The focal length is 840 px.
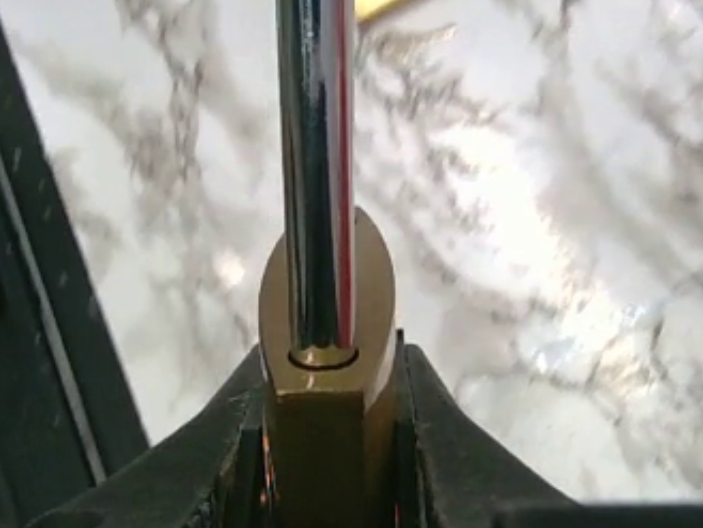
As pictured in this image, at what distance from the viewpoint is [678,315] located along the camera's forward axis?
37.0 cm

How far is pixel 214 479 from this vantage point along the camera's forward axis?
3.52 inches

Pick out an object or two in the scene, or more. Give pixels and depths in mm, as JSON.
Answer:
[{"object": "padlock", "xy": [327, 475], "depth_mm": 110}]

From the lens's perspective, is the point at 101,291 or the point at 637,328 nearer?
the point at 637,328

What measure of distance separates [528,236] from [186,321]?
17.9 cm

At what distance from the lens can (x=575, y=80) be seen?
1.356 feet

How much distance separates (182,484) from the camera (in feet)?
0.286

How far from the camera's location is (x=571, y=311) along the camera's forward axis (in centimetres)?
38.4

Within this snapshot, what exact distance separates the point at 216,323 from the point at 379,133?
0.129 m

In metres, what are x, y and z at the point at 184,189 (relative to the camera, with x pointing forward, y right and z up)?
(0.459, -0.090, 0.041)

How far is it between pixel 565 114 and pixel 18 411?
32.3cm

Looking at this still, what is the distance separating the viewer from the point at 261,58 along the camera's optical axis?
1.533ft

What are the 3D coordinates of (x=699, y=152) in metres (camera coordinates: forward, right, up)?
(0.386, 0.163, 0.052)

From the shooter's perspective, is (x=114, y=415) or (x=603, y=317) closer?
(x=603, y=317)

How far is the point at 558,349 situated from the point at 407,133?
0.134m

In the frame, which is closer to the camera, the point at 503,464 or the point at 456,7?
the point at 503,464

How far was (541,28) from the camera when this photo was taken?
16.76 inches

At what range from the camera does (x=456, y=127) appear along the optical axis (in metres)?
0.424
